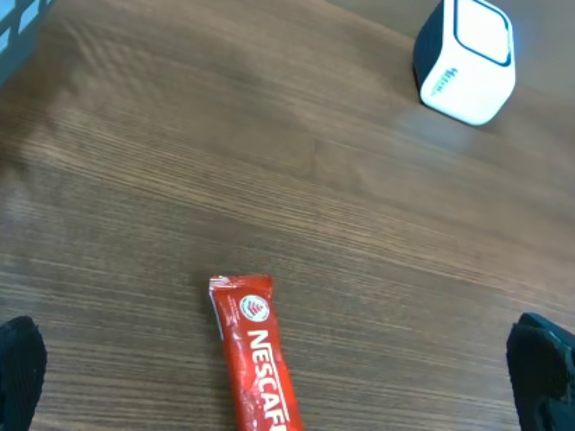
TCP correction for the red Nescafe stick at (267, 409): left: 0 centimetres, then down: 10 centimetres
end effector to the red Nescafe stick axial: 6 centimetres
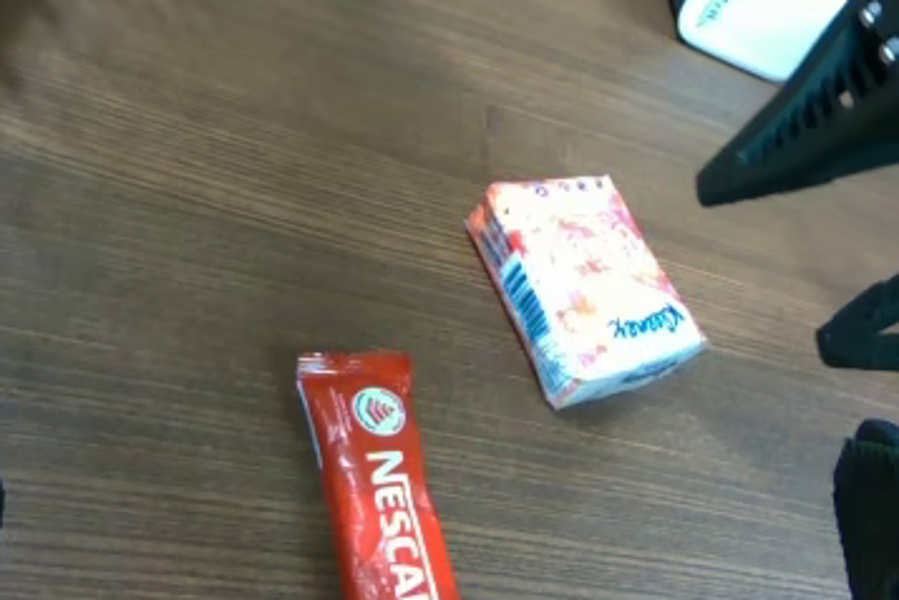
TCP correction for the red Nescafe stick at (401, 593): left: 0 centimetres, then down: 10 centimetres
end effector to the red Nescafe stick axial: 6 centimetres
